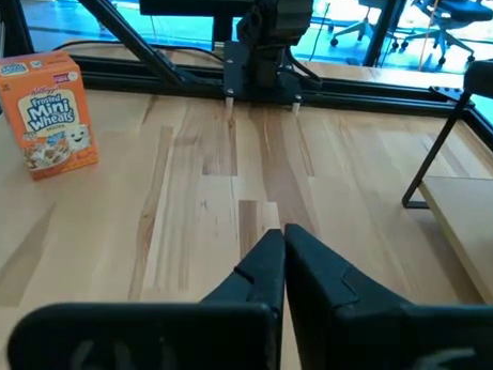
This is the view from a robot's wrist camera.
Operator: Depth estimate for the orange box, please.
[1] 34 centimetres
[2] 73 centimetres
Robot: [1] 34 centimetres
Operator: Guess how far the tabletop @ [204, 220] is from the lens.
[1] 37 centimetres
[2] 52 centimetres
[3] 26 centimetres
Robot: [1] 37 centimetres
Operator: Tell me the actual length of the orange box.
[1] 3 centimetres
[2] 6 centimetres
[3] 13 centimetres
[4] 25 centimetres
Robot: [3] 13 centimetres
